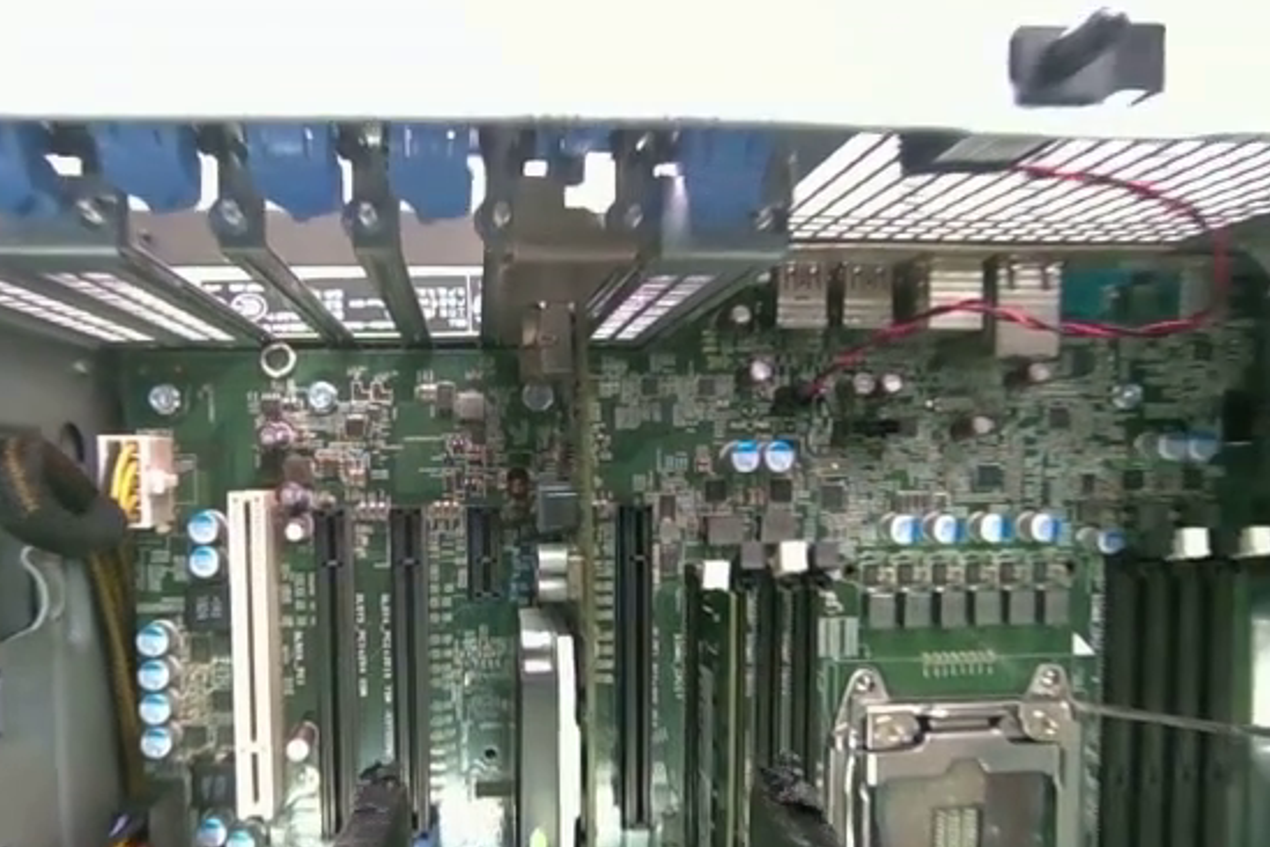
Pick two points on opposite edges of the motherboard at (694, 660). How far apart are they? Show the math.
True size ~ 27.3 cm
Edges: (143, 692), (1104, 637)
Size in the image = sqrt((1104 - 143)**2 + (692 - 637)**2) = 963 px
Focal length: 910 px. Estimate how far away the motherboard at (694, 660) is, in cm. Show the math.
Depth = focal length * true size / size in the image = 910 * 27.3 / 963 = 25.8 cm
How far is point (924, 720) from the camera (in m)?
0.260
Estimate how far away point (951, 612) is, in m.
0.255
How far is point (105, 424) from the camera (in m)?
0.244
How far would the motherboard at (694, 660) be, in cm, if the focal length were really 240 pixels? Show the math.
Depth = focal length * true size / size in the image = 240 * 27.3 / 963 = 6.8 cm
